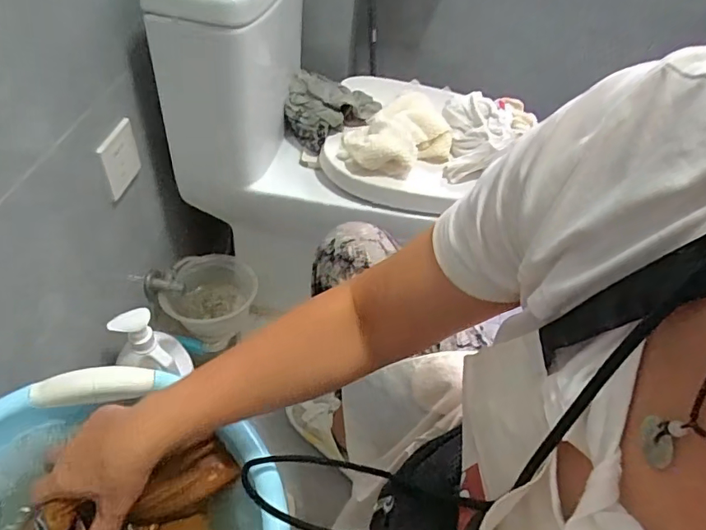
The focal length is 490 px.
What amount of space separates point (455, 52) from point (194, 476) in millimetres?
1367

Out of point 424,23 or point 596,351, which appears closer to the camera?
point 596,351

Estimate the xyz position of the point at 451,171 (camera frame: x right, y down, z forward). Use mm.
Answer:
(164, -156, 823)

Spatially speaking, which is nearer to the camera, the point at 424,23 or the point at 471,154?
the point at 471,154

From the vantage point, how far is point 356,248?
619 mm

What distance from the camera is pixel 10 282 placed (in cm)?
74.7

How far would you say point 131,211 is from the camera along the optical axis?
2.703 ft

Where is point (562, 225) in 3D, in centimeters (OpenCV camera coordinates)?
(10.7, -2.0, 25.2)

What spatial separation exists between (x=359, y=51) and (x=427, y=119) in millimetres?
585

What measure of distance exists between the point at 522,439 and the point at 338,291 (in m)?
0.185

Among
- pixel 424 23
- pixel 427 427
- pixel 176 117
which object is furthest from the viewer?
pixel 424 23

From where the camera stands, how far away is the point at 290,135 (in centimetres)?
91.8

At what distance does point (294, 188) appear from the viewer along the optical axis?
85.0cm

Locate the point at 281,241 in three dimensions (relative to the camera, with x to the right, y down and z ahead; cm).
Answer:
(-13.8, -4.5, 94.5)

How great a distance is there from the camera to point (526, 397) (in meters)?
0.280

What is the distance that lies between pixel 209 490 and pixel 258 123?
2.359 ft

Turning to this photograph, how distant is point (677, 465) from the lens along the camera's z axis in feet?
0.640

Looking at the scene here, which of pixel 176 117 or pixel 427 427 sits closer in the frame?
pixel 427 427

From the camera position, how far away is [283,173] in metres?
0.880

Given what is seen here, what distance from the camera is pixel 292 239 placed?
36.68 inches

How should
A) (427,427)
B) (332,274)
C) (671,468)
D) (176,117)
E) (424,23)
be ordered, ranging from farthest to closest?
(424,23)
(176,117)
(332,274)
(427,427)
(671,468)

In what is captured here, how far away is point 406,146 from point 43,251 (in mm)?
590

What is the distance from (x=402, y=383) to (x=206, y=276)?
561mm
